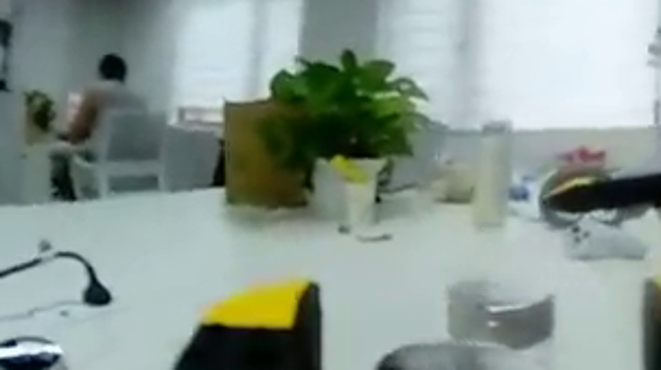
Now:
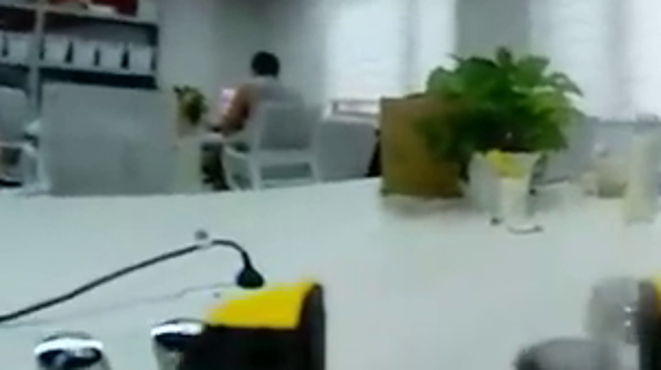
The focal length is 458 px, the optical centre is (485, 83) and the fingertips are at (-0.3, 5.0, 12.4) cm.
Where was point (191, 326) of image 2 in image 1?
[38, 347]
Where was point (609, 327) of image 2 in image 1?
[473, 329]
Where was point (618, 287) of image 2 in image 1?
[476, 290]
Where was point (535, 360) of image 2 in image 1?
out of view
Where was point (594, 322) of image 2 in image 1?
[457, 326]
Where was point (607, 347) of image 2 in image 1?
[474, 350]
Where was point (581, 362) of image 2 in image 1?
[449, 368]
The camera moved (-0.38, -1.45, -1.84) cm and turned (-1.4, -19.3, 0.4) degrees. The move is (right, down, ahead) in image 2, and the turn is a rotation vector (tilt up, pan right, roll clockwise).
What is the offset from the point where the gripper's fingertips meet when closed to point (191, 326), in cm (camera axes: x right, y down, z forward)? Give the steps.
Match in image 1: (38, 347)
Lens distortion: too large to triangulate
Estimated depth ~ 20.2 cm
Right of the camera ~ -17.5 cm
Down from the camera ~ 14.4 cm
Offset = (right, down, depth) - fingertips = (-17.5, 14.4, 20.2) - (-0.3, 5.0, 12.4) = (-17.2, 9.4, 7.8) cm
Between the fingers? no
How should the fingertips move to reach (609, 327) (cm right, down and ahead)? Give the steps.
Match in image 1: (473, 329)
Lens distortion: too large to triangulate
Estimated depth ~ 20.8 cm
Right of the camera ~ 6.5 cm
Down from the camera ~ 12.7 cm
Offset = (right, down, depth) - fingertips = (6.5, 12.7, 20.8) - (-0.3, 5.0, 12.4) = (6.8, 7.7, 8.4) cm
Between the fingers? no
